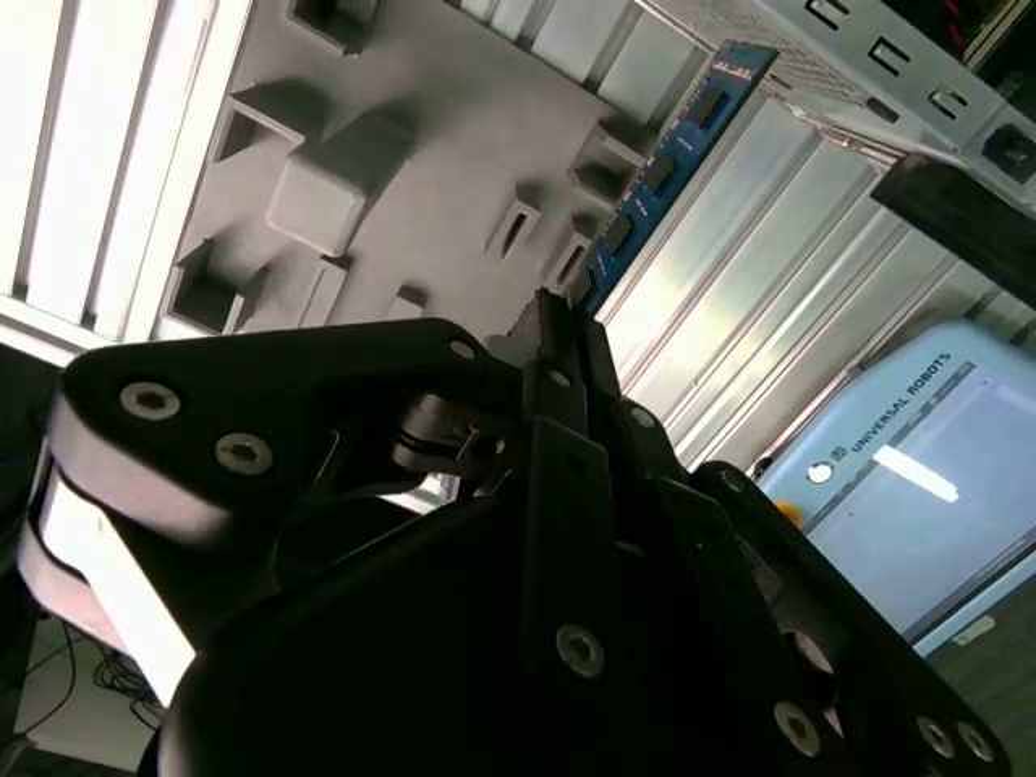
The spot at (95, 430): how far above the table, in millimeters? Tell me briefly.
Measured up from the table, the spot at (95, 430) is at 299mm.
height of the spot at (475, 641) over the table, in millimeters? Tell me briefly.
The spot at (475, 641) is 310mm above the table.
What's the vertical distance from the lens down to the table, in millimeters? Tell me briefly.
The lens's height over the table is 354mm.
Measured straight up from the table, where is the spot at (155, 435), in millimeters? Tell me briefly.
Relative to the table, the height of the spot at (155, 435) is 297mm.
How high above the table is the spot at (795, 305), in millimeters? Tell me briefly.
The spot at (795, 305) is 0mm above the table.
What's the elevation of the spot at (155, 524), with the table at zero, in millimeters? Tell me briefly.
Measured up from the table, the spot at (155, 524) is at 303mm.
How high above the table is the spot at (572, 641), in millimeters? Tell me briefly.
Relative to the table, the height of the spot at (572, 641) is 311mm.
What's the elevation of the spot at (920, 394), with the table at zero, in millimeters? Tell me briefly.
Relative to the table, the height of the spot at (920, 394) is 32mm.
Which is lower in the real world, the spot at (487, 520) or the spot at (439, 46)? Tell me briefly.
Of the spot at (487, 520) and the spot at (439, 46), the spot at (439, 46) is lower.
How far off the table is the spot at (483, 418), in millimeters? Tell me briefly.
Relative to the table, the height of the spot at (483, 418) is 263mm.
